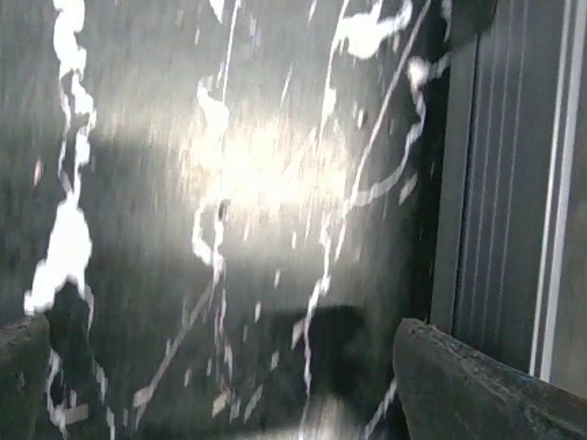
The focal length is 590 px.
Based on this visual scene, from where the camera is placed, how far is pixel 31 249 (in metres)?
0.142

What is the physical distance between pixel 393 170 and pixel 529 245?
0.050 m

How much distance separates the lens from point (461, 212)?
0.509ft

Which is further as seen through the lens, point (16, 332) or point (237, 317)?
point (237, 317)

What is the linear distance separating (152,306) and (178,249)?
0.017 metres

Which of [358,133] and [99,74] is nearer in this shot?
[99,74]

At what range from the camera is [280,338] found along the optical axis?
162 millimetres

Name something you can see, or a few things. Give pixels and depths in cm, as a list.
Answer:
- case wall [492,135]: 14.4 cm

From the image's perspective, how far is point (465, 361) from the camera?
114mm

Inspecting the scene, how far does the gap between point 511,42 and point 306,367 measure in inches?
3.77

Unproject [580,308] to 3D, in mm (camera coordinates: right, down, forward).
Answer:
(58, 18, 124)

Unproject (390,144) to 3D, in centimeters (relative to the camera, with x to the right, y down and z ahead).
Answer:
(2.6, -2.1, 16.9)

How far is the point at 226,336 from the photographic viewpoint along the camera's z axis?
0.158 m

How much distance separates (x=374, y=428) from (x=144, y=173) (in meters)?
0.098

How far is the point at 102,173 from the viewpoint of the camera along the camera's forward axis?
147mm

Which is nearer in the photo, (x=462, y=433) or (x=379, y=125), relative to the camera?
(x=462, y=433)

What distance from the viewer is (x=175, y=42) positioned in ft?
0.494

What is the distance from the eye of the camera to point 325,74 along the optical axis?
162mm
